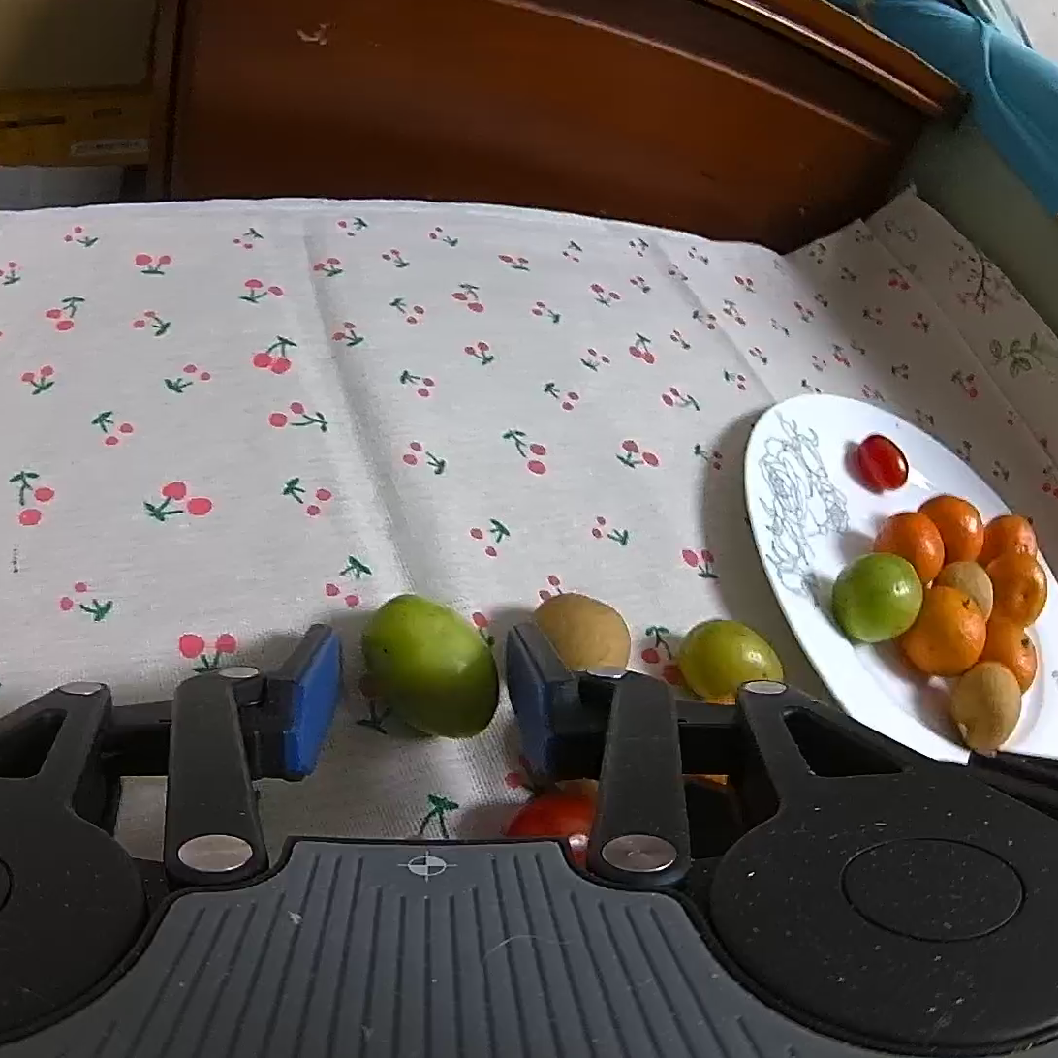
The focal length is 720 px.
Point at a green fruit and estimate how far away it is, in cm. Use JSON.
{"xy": [429, 662], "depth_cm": 14.0}
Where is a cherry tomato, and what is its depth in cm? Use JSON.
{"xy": [882, 465], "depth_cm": 26.4}
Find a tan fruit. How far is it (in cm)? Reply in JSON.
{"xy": [984, 701], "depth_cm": 17.6}
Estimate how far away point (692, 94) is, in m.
0.334
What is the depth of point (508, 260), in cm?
30.8
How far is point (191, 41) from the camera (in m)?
0.280
